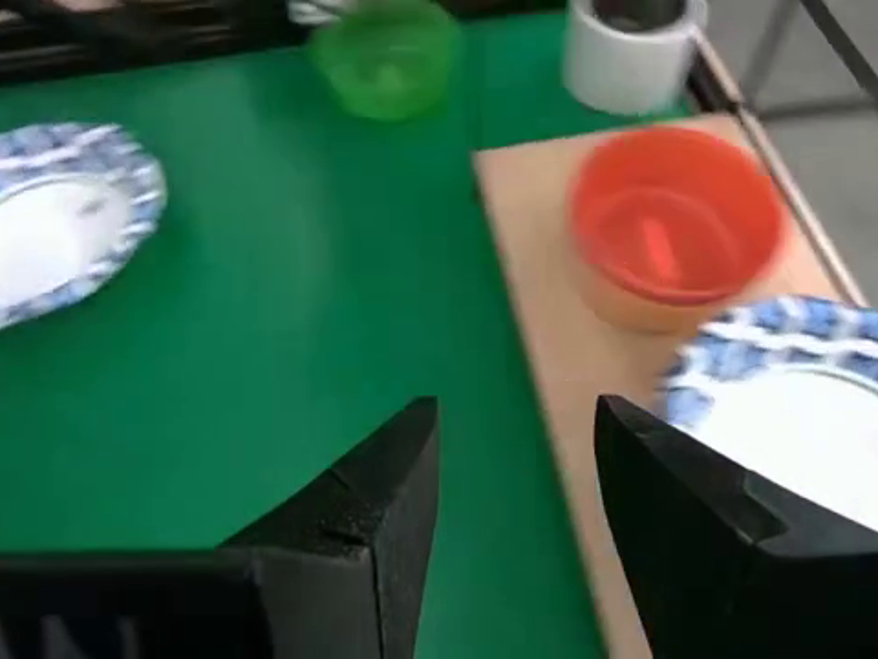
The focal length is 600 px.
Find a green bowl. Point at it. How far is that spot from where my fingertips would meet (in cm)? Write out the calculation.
Where the fingertips would meet: at (531, 433), depth ~ 10.9 cm
Green bowl: at (381, 54), depth ~ 53.5 cm
Ahead = object depth - fingertip depth = 53.5 - 10.9 = 42.6 cm
Right of the fingertips ~ -9.3 cm
Down from the fingertips ~ -26.9 cm
Straight-line distance = sqrt(ahead**2 + right**2 + down**2) = sqrt(42.6**2 + (-9.3)**2 + (-26.9)**2) = 51.2 cm
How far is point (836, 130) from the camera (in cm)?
157.6
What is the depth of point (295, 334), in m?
0.413
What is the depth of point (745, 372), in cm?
29.8
